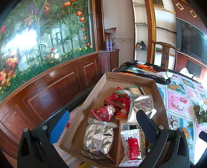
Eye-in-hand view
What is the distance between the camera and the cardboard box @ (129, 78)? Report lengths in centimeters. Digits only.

30.4

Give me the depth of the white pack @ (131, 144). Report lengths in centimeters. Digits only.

9.9

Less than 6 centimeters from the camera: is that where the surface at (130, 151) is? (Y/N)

N

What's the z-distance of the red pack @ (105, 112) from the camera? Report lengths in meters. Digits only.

0.172

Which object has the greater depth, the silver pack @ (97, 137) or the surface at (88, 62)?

surface at (88, 62)

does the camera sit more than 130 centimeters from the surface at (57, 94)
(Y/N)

N

